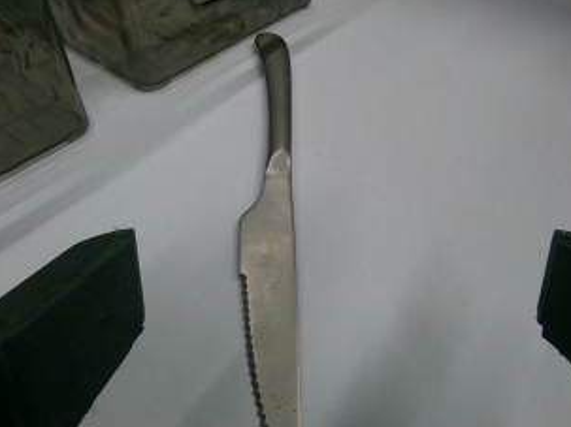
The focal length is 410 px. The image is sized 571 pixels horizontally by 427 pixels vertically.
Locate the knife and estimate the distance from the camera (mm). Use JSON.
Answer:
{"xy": [272, 273], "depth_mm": 147}

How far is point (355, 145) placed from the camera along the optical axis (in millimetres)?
196

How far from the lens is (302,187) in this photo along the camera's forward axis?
0.18m

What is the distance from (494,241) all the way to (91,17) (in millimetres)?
209

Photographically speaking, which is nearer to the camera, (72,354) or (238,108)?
(72,354)

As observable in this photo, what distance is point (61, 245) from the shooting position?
0.494 ft

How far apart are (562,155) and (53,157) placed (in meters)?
0.24

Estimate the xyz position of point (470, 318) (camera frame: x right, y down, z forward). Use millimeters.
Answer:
(66, 38, 142)

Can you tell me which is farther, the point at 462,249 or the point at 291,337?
the point at 462,249

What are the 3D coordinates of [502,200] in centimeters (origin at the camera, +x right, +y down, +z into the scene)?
(9.8, -0.6, 18.0)

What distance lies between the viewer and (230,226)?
16.1 cm

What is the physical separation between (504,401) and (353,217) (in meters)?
0.08

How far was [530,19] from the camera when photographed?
0.30 m

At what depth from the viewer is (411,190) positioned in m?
0.18

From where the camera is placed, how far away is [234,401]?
0.394 ft

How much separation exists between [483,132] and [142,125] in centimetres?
17.2

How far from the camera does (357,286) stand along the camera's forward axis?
5.79 inches

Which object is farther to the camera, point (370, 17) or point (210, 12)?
point (370, 17)
